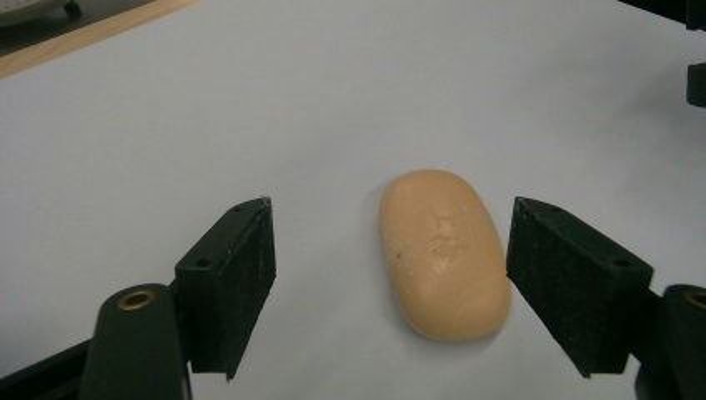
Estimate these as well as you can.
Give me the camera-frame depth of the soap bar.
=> Approximately 6.6 inches.
